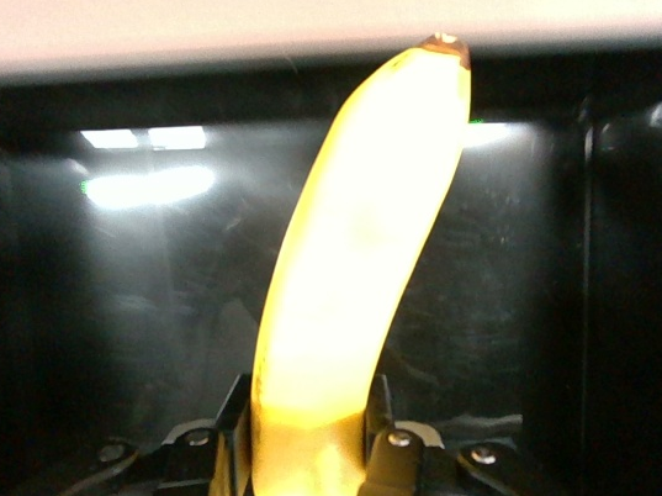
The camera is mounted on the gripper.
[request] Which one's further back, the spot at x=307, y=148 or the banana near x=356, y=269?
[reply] The spot at x=307, y=148.
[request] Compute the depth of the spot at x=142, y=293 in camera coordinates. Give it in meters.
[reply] 0.254 meters.
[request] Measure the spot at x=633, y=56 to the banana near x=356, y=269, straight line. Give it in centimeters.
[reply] 13.5 centimeters.
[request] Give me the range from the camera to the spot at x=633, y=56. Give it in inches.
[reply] 6.6 inches.
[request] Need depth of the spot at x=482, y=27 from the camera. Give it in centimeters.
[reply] 22.1 centimeters.
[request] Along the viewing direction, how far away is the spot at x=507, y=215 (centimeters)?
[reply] 22.9 centimeters.
